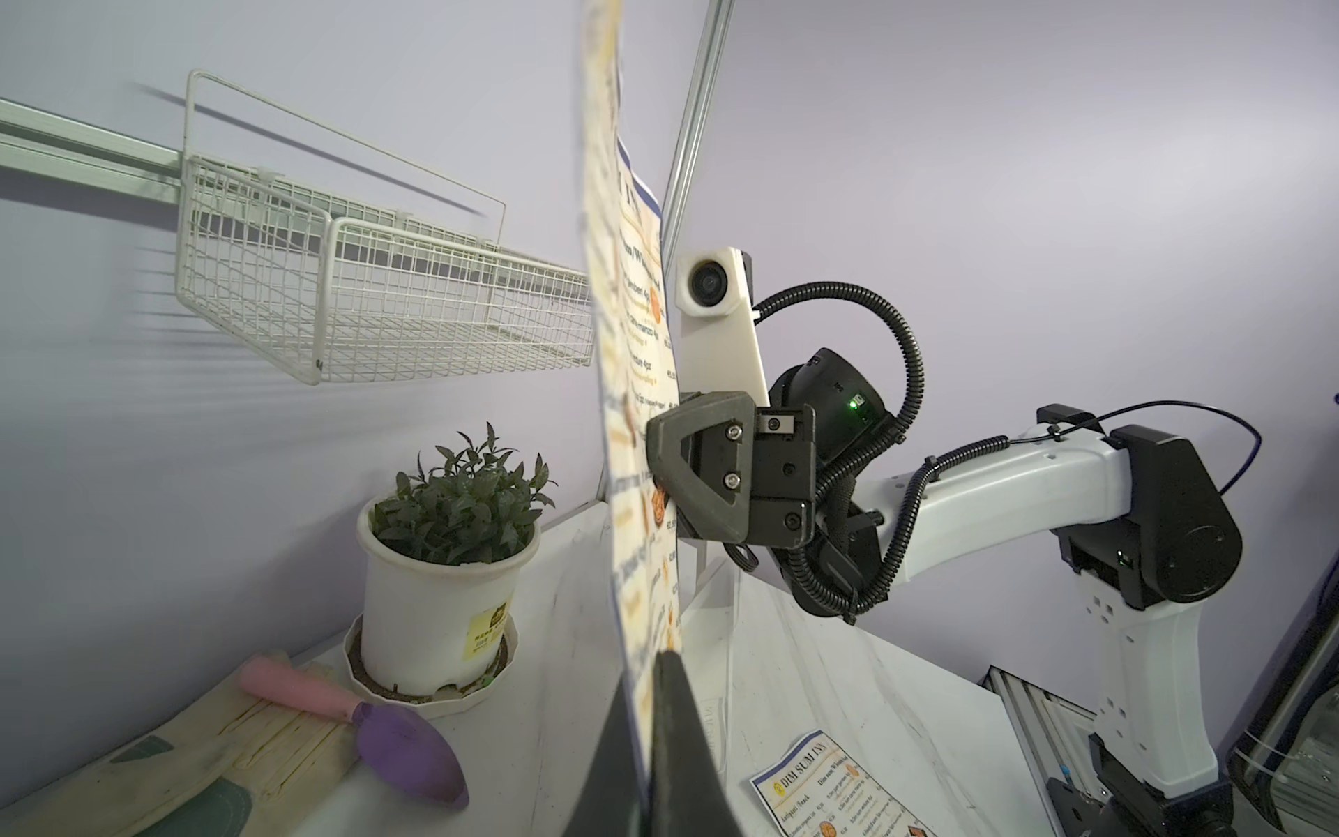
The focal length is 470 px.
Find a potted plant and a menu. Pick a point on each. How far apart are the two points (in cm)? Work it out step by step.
Potted plant: at (448, 538), depth ≈ 42.5 cm
Menu: at (820, 794), depth ≈ 46.0 cm
Offset in the image plane ≈ 42.6 cm
Depth offset = 46.0 − 42.5 = 3.5 cm
Distance = √(offset in the image plane² + depth offset²) = √(42.6² + 3.5²) = 42.7 cm
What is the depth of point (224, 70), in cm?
29.0
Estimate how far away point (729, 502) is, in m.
0.21
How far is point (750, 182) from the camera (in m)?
0.83
